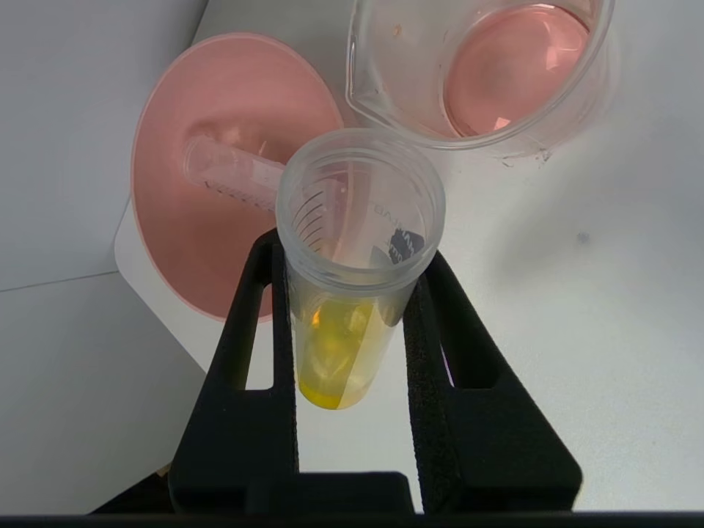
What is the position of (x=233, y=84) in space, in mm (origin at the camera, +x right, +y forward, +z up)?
(-69, 267, 104)

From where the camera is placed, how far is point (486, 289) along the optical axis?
0.267 metres

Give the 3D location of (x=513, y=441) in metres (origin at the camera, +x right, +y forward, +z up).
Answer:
(0.023, 0.072, -0.026)

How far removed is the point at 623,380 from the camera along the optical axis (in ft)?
0.800

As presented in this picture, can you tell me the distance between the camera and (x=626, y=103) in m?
0.227

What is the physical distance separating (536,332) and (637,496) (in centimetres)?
9.1

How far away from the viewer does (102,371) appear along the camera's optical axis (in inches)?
19.19

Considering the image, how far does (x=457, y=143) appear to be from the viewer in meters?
0.160

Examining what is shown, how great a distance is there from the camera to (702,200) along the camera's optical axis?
220 mm

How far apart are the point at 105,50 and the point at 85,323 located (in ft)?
0.842

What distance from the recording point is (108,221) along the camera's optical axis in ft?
1.239

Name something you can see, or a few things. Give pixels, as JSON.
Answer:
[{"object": "beaker", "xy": [485, 73]}, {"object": "empty clear tube", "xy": [229, 173]}]

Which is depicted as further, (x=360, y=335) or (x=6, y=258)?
(x=6, y=258)

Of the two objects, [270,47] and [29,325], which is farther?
[29,325]

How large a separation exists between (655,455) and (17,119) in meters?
0.394

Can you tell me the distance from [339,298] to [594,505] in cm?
23.3

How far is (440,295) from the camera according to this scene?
0.106m

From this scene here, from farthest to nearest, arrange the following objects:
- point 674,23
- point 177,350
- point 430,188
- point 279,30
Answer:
1. point 177,350
2. point 279,30
3. point 674,23
4. point 430,188
